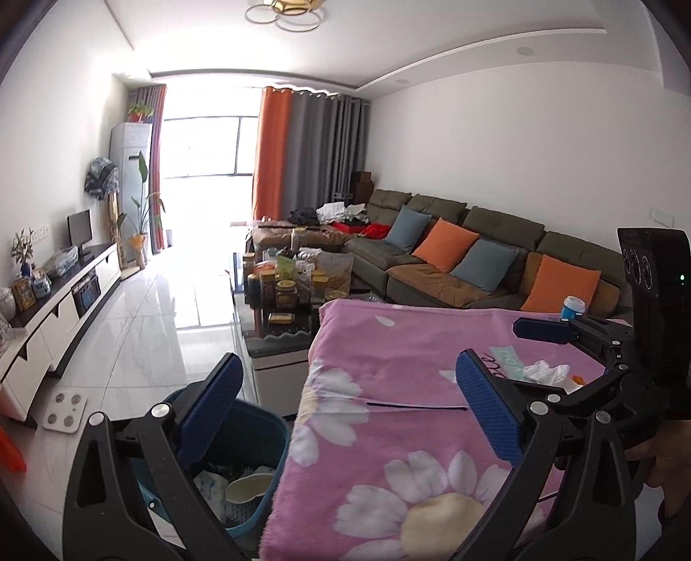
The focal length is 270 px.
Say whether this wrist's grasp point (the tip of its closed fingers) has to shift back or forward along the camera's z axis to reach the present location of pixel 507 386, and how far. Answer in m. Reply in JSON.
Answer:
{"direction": "back", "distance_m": 0.050}

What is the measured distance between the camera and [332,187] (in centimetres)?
383.2

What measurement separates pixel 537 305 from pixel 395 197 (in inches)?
80.55

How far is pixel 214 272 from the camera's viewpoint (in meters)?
2.613

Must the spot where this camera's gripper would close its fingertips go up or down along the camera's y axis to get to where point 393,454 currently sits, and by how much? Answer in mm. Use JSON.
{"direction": "down", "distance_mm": 134}

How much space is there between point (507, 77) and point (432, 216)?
5.414ft

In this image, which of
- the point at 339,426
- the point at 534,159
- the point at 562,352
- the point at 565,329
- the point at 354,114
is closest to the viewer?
the point at 565,329

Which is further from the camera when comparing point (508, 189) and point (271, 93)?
point (271, 93)

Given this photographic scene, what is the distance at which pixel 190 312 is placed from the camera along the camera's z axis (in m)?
1.817

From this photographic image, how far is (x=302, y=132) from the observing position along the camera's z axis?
3.345m

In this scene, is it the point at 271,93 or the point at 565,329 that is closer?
the point at 565,329

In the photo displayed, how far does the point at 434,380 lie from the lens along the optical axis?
12.76 inches

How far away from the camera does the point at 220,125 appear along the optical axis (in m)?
3.189

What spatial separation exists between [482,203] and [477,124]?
2.661ft

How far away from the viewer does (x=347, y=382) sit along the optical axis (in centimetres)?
30.9

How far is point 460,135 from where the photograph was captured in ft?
7.382

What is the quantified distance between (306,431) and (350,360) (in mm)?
133

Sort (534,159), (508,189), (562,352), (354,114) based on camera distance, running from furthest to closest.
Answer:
(354,114), (508,189), (534,159), (562,352)

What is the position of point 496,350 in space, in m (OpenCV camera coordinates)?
(0.253, 0.123, 0.397)

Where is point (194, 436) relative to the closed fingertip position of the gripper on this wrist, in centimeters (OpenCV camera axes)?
(-5.0, 1.7, -6.6)

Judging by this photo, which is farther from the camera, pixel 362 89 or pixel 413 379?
pixel 362 89

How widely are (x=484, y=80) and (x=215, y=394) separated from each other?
299.1 cm

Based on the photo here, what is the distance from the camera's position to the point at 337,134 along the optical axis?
11.720 feet

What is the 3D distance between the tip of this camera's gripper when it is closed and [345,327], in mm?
303

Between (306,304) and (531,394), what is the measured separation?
109.5cm

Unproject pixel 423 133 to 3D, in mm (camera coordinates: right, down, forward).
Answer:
(881, -1711, 2712)

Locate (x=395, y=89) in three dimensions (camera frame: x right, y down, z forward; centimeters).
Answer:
(64.3, -261.1, 293.9)
